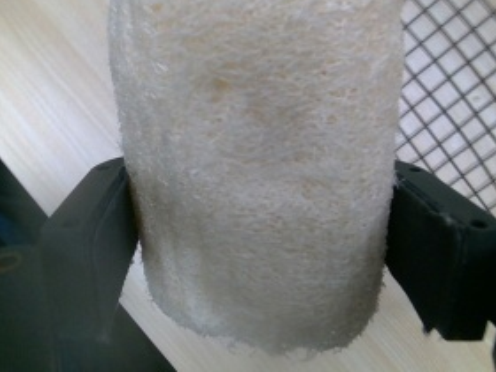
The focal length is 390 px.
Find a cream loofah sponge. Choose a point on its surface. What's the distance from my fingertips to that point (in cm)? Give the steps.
Where the fingertips would meet: at (249, 181), depth ~ 11.2 cm
Cream loofah sponge: at (261, 140), depth ~ 6.6 cm
Forward = object depth - fingertip depth = 6.6 - 11.2 = -4.6 cm
Right of the fingertips ~ -0.2 cm
Down from the fingertips ~ -1.0 cm
Total distance = sqrt(forward**2 + right**2 + down**2) = sqrt((-4.6)**2 + (-0.2)**2 + (-1.0)**2) = 4.7 cm
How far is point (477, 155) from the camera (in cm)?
22.7
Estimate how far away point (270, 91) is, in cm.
6.3
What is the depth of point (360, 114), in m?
0.065
